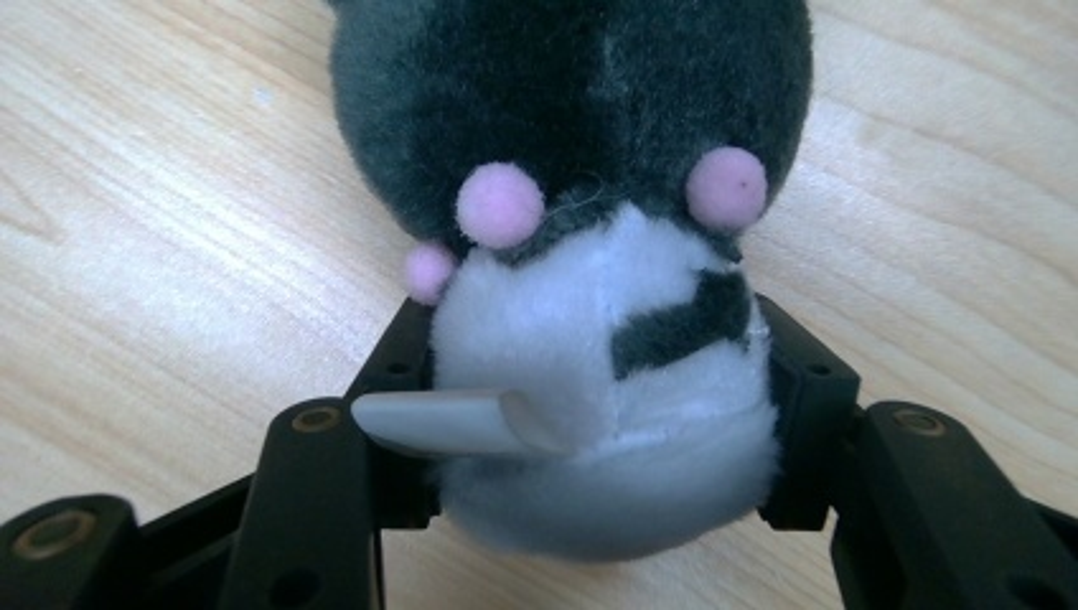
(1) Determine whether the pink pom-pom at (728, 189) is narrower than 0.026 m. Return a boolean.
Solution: True
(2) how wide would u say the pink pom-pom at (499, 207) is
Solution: Around 0.012 m.
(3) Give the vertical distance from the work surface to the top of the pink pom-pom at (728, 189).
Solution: Around 0.039 m.
